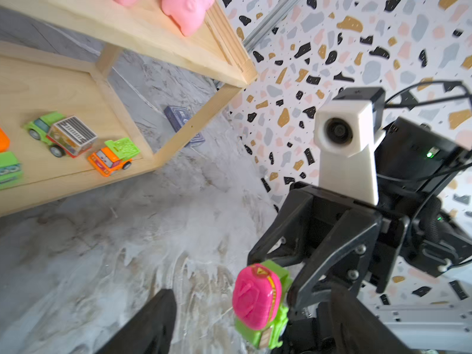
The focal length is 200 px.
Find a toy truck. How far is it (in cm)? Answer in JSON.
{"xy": [111, 159], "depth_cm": 24.0}
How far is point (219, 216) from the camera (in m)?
0.430
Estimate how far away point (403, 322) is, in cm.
33.8
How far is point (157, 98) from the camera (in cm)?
43.5
